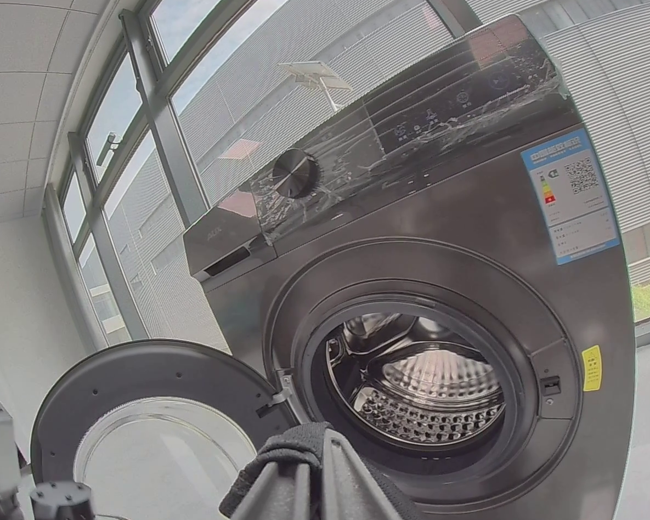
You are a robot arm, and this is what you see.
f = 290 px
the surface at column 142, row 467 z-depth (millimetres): 294
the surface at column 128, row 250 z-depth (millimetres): 2123
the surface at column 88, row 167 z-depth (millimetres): 2240
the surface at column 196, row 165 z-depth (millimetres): 1527
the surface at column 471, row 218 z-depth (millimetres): 258
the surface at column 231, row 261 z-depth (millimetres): 433
